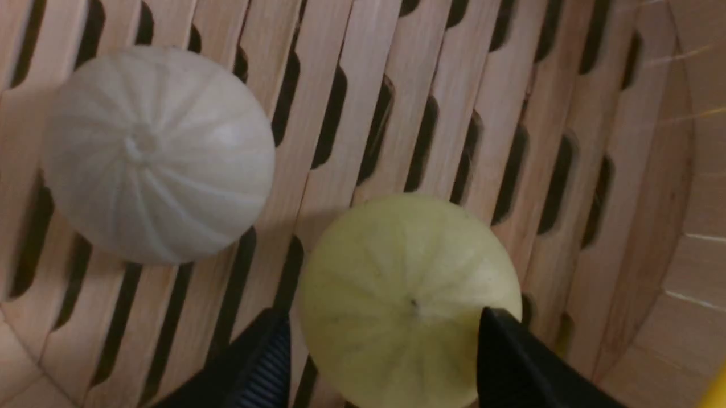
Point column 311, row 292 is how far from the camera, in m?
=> 0.127
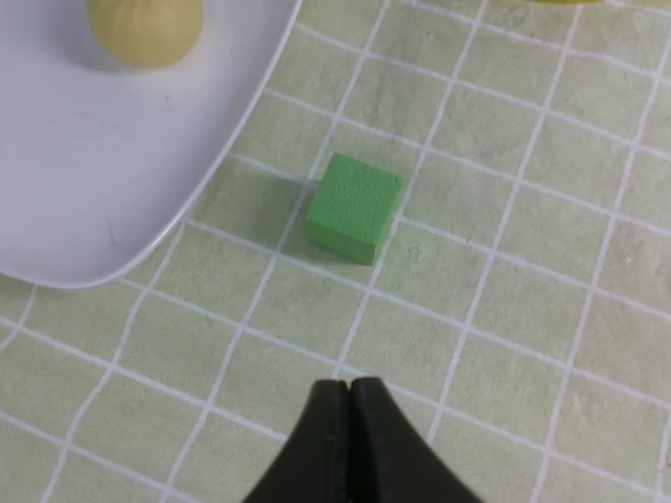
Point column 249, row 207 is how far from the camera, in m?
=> 0.313
